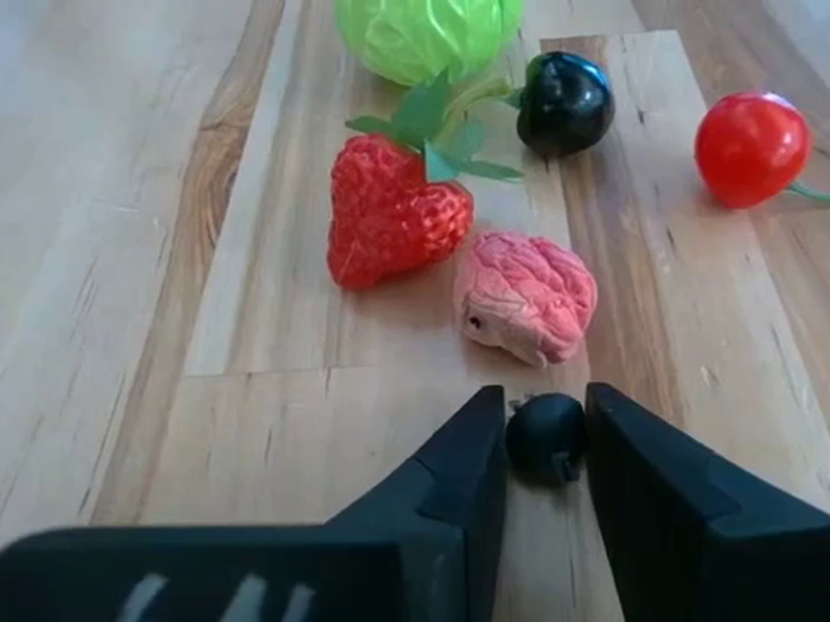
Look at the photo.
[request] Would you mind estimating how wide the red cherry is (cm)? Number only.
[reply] 2.5
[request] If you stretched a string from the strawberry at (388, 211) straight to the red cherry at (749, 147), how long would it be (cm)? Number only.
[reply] 8.0
